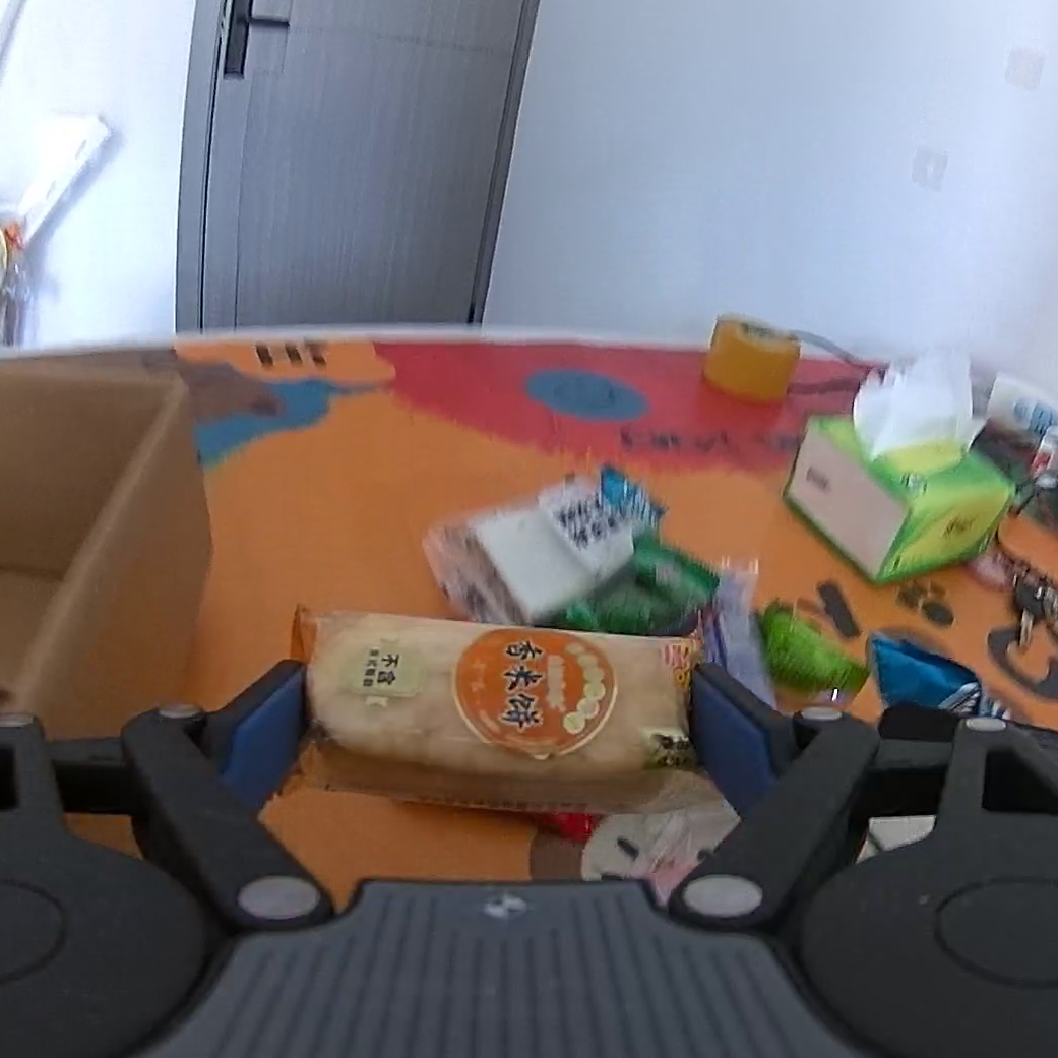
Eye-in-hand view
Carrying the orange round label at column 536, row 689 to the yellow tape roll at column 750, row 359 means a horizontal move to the right in the frame.
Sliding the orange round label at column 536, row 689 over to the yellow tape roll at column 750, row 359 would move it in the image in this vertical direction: up.
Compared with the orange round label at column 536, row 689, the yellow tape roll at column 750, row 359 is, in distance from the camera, farther.
